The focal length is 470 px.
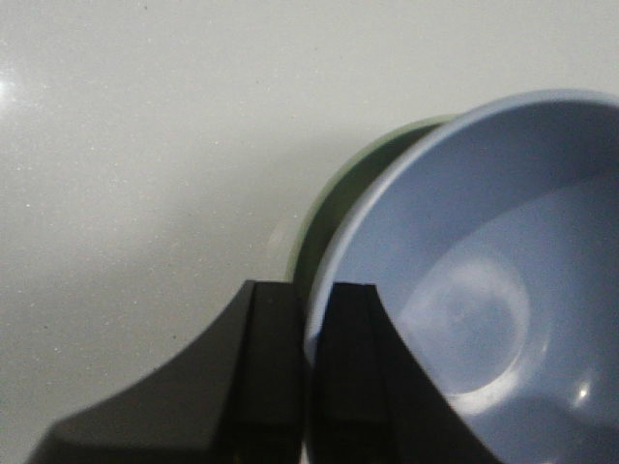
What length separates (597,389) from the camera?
16.0cm

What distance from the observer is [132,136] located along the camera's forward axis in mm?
197

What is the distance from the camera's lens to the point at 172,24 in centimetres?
20.5

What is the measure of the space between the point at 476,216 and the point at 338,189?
66mm

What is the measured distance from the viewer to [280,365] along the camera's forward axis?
84 millimetres

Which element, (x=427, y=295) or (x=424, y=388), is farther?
(x=427, y=295)

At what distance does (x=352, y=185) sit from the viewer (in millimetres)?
205

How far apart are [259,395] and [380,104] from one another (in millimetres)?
166

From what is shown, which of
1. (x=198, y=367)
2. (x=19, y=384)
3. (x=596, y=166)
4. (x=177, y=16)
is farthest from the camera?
(x=177, y=16)

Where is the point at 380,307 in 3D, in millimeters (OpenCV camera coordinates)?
(16, 22, 106)

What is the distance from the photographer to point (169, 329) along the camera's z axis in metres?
0.191

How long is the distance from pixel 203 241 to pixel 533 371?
0.433 ft

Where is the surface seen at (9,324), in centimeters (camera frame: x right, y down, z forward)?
(-11.5, 4.3, 18.2)

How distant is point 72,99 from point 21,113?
0.065 ft

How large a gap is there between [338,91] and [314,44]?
2.4 centimetres

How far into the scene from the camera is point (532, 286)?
0.164 meters

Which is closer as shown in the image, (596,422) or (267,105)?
(596,422)

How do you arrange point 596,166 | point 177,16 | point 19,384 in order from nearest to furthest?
point 596,166, point 19,384, point 177,16

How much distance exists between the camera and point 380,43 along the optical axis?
0.221 m

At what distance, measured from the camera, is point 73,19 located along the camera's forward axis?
199 mm

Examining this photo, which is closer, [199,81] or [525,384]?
[525,384]

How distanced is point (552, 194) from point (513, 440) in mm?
81

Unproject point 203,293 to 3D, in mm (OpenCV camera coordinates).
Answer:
(-44, 34, 194)
